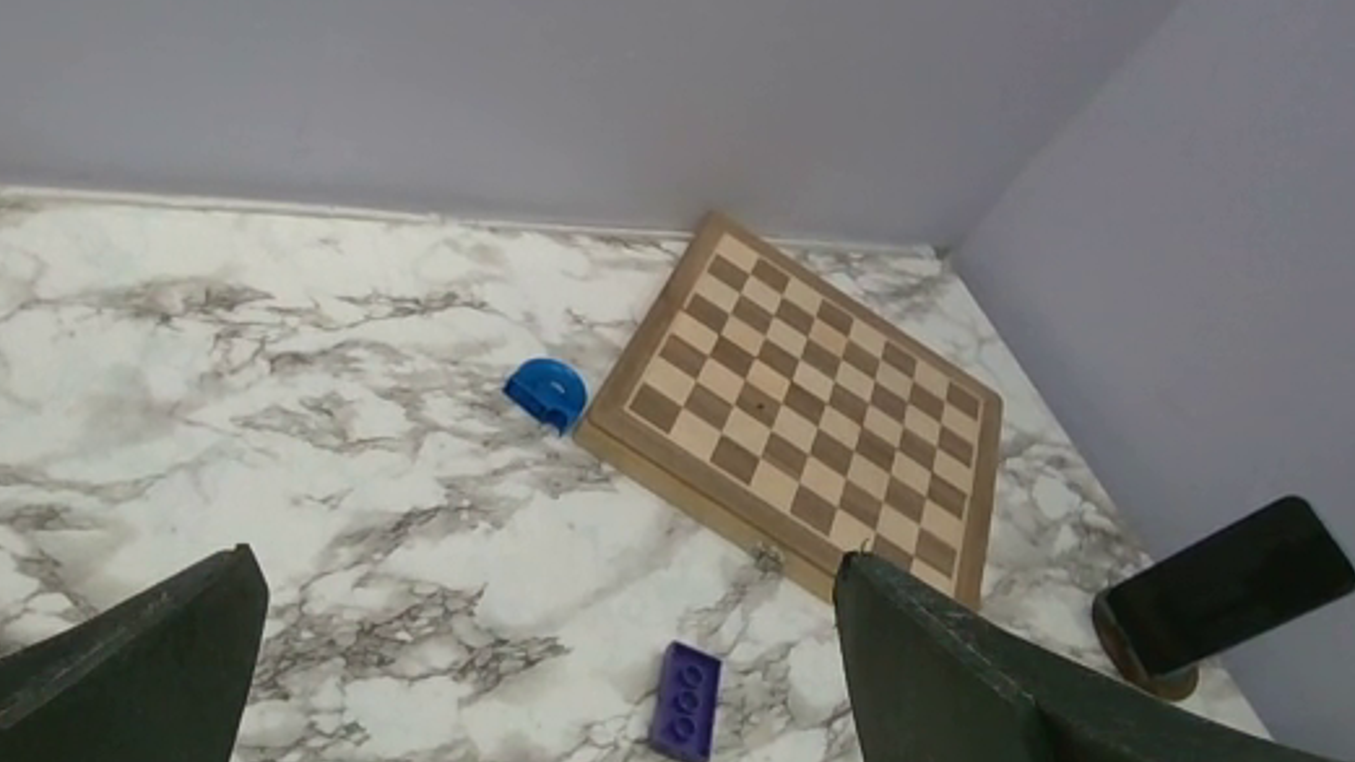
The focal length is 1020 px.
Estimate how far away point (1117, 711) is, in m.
0.087
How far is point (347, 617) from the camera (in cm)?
51.4
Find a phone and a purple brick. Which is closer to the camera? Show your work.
Phone: at (1267, 568), depth ≈ 66.4 cm
Purple brick: at (690, 685), depth ≈ 56.1 cm
Compare the depths: 56.1 < 66.4
Closer: purple brick
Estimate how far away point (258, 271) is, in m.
0.625
